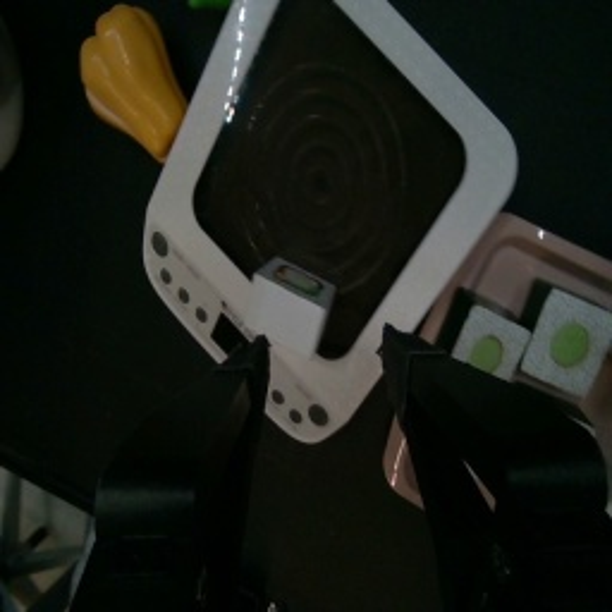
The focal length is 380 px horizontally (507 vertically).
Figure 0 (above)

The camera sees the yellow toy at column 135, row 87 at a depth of 231 millimeters.
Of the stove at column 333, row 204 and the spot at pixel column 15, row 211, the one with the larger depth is the spot at pixel column 15, row 211.
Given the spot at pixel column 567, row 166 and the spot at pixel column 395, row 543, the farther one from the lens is the spot at pixel column 395, row 543.
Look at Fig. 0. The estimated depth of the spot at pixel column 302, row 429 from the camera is 266 millimeters.
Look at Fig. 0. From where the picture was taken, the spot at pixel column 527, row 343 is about 205 millimeters away.
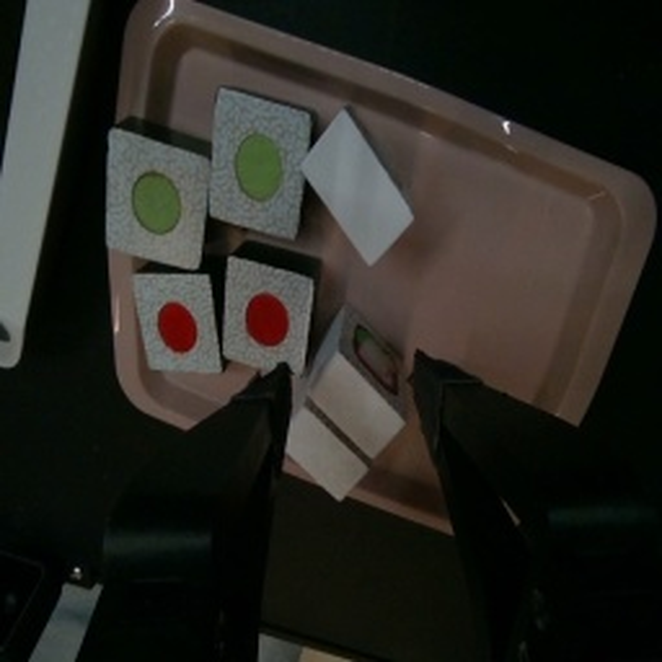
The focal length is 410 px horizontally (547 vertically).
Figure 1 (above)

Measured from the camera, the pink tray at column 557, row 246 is 172 millimeters away.
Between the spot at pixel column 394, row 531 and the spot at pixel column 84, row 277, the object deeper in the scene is the spot at pixel column 394, row 531.
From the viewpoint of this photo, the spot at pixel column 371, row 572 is 256 millimeters away.
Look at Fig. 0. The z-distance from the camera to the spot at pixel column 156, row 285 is 278 millimeters.
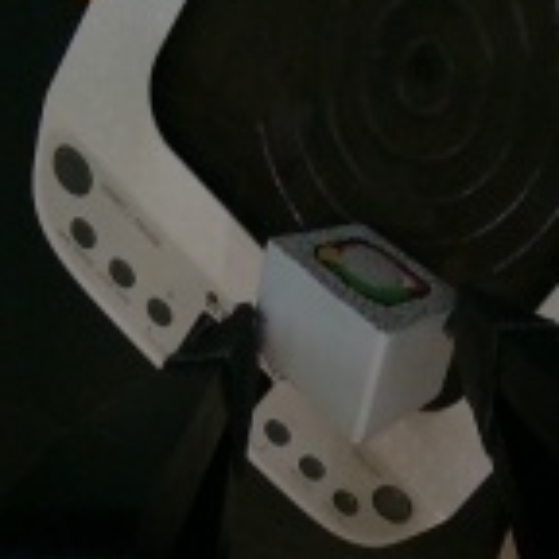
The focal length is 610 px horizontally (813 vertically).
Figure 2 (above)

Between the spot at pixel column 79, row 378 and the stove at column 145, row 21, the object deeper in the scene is the spot at pixel column 79, row 378.
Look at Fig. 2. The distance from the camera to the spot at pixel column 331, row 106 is 189 millimeters.
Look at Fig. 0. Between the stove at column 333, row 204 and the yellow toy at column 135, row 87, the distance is 135 millimeters.
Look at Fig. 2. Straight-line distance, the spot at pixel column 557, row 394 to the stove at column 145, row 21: 149 millimeters.
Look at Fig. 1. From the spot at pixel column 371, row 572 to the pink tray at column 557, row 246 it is 179 millimeters.
